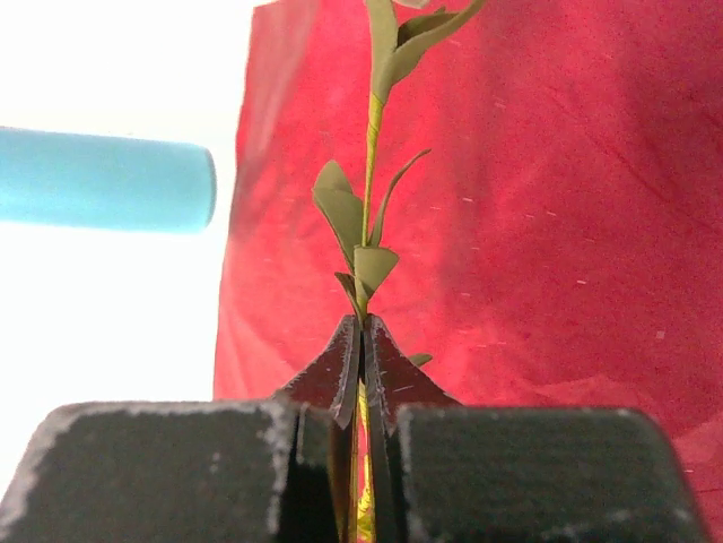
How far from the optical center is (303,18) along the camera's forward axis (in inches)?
11.15

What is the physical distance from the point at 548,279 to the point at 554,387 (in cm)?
4.3

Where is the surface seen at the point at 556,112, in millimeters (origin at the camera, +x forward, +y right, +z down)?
(168, 73, -62)

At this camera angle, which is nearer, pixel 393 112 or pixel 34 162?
pixel 393 112

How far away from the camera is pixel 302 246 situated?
1.038ft

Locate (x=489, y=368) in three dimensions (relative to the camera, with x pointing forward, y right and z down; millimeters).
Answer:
(200, 56, 43)

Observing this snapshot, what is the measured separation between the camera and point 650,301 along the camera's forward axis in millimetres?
148

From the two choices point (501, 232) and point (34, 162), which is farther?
point (34, 162)

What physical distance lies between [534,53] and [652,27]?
0.137 ft

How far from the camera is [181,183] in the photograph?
423 mm

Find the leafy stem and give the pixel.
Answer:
(368, 170)

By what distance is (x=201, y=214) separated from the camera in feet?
1.463

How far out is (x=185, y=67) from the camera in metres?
0.499

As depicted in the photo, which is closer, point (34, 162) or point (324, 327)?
point (324, 327)

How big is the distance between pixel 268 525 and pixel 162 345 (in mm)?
731

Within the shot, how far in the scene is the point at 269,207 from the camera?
13.73 inches

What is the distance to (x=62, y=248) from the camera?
2.048ft

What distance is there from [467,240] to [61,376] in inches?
26.89
